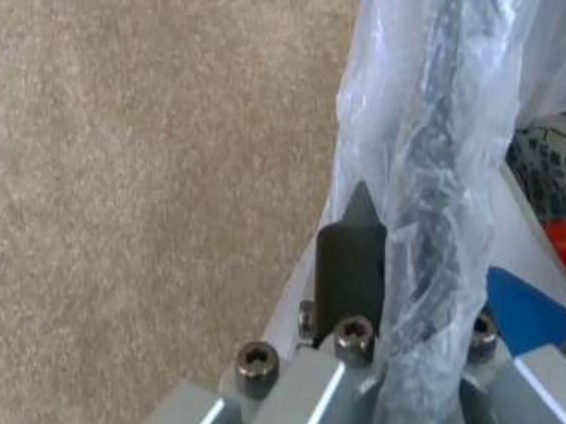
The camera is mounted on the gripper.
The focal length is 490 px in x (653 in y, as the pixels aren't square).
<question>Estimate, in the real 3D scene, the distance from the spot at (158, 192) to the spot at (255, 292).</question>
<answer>Approx. 11.1 cm.</answer>
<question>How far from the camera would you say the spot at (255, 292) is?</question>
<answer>Approx. 42.9 cm.</answer>
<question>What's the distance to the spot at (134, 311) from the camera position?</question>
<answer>Approx. 41.8 cm.</answer>
